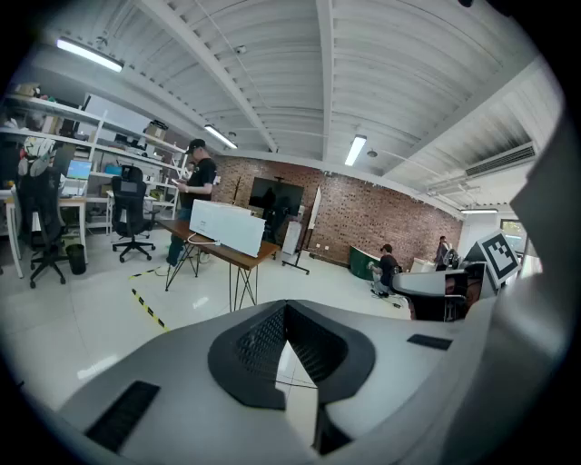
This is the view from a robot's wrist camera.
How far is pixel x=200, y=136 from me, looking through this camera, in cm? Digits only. 309.8
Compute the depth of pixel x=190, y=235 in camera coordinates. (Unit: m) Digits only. 0.866
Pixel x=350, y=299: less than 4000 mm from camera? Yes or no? yes
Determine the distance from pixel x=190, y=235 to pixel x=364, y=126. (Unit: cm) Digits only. 297.0
